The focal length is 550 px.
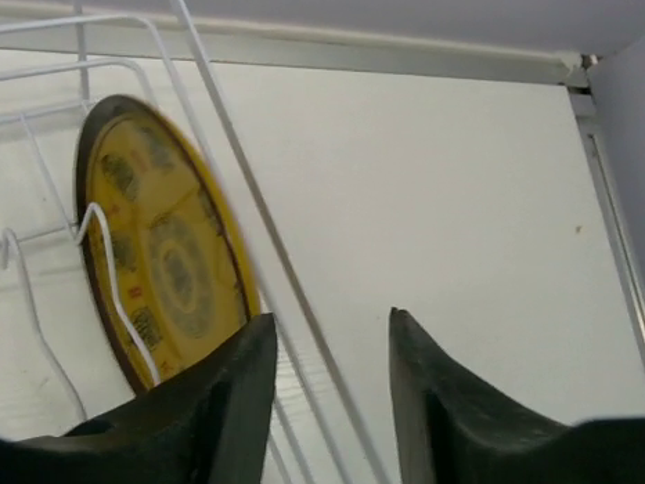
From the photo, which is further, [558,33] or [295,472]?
[558,33]

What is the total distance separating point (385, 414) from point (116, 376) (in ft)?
0.50

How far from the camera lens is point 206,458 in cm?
7.8

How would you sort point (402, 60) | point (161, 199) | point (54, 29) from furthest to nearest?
point (402, 60) > point (54, 29) > point (161, 199)

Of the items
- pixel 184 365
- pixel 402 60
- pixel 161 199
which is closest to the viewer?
pixel 161 199

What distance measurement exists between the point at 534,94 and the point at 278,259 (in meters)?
0.28

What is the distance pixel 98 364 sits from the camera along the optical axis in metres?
0.28

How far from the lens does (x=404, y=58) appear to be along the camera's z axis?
16.34 inches

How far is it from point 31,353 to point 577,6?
0.45 metres

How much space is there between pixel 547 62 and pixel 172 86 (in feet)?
1.08

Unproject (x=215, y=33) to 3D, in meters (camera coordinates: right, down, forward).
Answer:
(-0.069, -0.136, 0.361)

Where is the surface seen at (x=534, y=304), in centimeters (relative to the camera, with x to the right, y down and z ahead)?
(15.5, 4.6, 39.1)

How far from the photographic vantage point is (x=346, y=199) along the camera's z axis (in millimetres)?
360

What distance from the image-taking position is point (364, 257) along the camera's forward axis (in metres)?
0.35

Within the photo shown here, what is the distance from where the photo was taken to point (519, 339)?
1.237ft

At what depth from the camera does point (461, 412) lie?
7.7 cm

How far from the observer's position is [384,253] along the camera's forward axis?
1.175ft

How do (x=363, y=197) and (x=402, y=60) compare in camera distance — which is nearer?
(x=363, y=197)

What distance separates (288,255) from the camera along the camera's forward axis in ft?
1.10

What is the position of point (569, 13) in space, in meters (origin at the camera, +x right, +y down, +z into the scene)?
(0.199, -0.184, 0.430)

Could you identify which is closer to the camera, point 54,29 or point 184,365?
point 184,365

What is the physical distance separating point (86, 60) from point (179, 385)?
288 millimetres

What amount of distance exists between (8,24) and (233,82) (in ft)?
0.41
